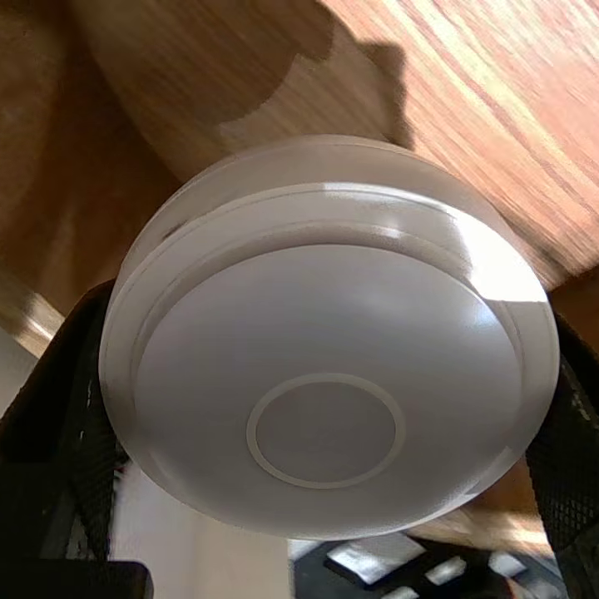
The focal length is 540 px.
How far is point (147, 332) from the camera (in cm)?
8.3
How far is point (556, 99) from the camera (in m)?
0.192
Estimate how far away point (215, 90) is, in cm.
21.4
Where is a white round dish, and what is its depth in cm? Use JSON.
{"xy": [330, 346], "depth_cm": 7.9}
